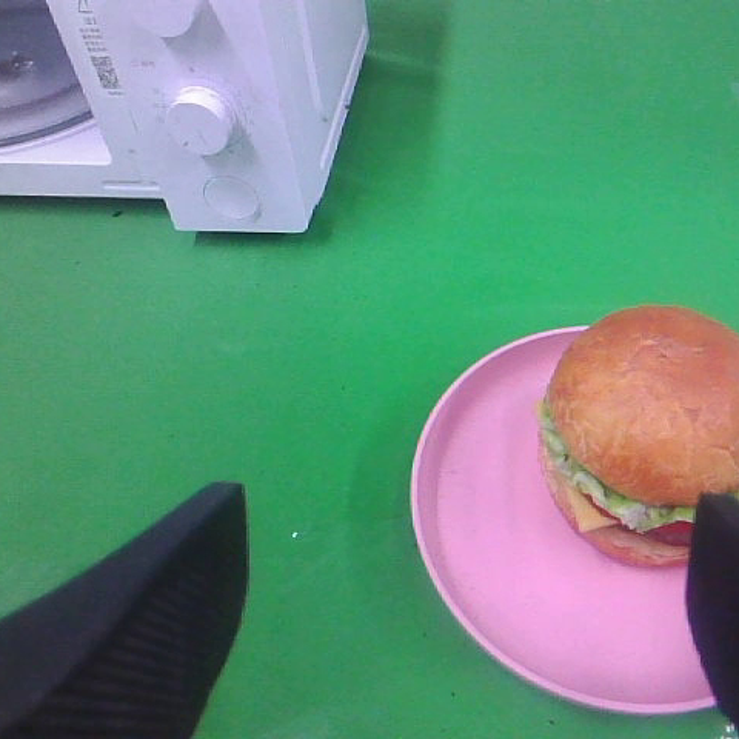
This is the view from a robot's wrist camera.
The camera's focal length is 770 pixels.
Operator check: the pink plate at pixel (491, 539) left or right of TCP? Going by the photo, right.
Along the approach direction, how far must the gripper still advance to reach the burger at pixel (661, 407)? Roughly 170 mm ahead of the tips.
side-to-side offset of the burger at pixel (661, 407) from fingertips Something like 75 mm right.
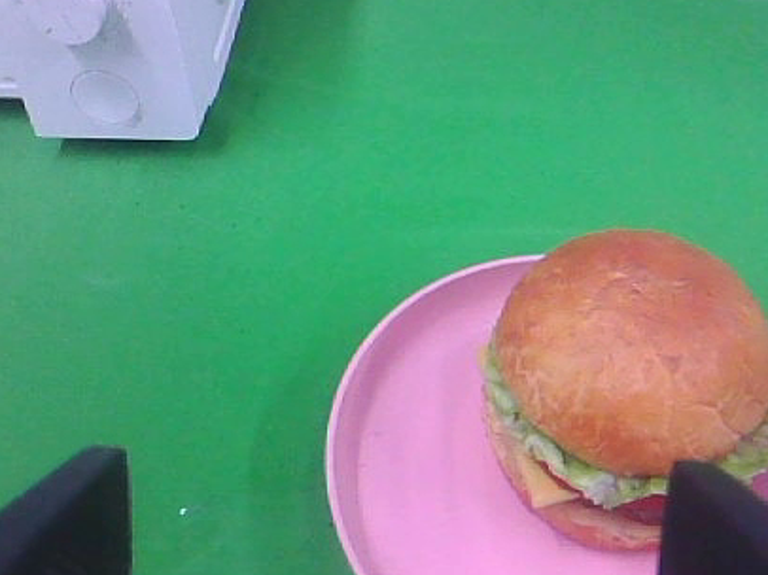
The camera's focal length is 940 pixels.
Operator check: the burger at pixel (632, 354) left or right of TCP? Going by the photo, right.
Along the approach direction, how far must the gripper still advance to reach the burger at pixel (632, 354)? Roughly 170 mm ahead of the tips.
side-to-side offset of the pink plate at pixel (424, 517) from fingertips Something like 11 mm right.
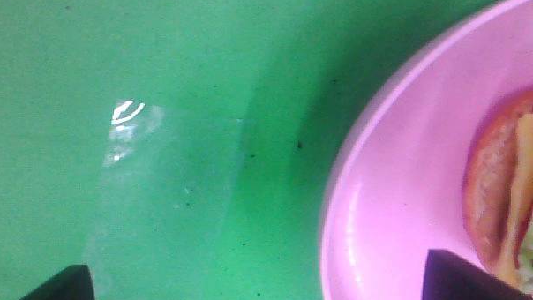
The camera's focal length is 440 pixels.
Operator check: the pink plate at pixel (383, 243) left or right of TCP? Going by the photo, right.
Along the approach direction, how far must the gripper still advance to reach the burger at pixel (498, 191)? Roughly 79 mm ahead of the tips.
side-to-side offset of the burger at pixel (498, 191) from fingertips Something like 111 mm right.
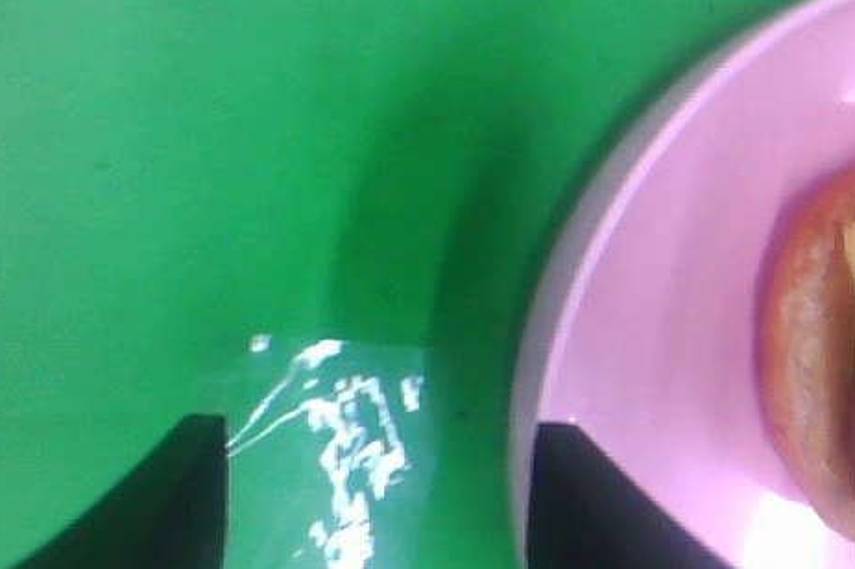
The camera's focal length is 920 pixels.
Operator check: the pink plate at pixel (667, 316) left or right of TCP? Going by the photo, right.
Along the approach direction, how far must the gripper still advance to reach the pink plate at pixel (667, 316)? Roughly 75 mm ahead of the tips.
